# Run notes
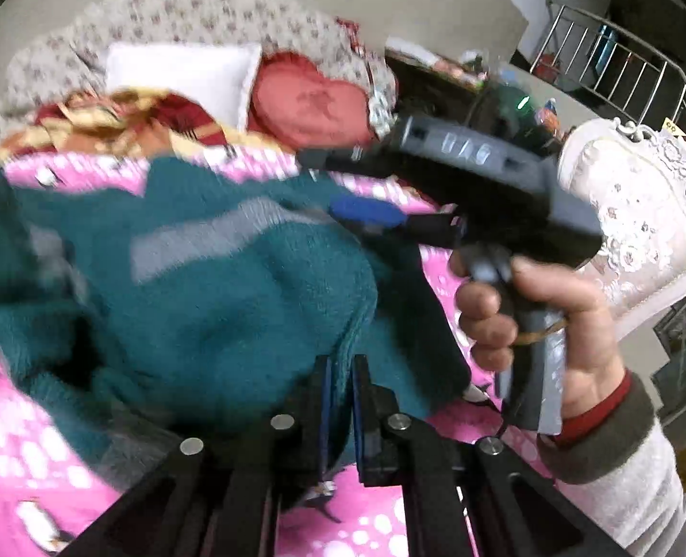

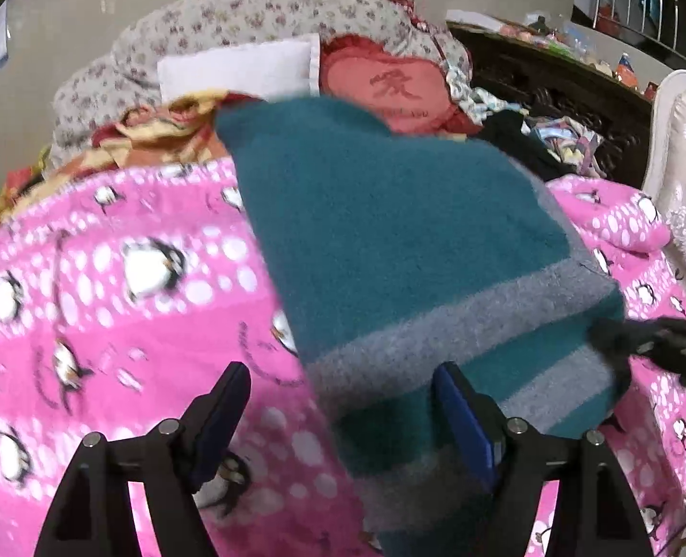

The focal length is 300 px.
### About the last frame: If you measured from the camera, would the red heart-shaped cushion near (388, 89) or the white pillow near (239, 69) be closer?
The white pillow

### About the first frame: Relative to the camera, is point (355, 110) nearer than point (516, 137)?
No

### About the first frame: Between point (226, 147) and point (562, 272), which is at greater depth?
Point (226, 147)

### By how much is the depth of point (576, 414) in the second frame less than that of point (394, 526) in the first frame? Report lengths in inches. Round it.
2 inches

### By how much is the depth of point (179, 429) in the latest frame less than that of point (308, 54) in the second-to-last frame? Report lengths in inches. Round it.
25 inches

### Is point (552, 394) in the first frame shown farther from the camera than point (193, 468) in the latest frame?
Yes

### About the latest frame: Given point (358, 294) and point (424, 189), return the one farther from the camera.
Point (424, 189)

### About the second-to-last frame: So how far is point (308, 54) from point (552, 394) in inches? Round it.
Approx. 37 inches

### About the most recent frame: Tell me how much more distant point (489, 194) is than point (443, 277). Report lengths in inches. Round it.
Approx. 1 inch

